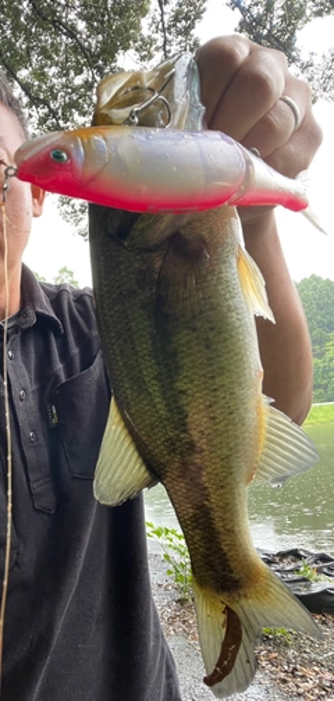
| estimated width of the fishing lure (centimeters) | 5 |
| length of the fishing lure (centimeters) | 17 |
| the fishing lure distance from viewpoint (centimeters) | 54 |
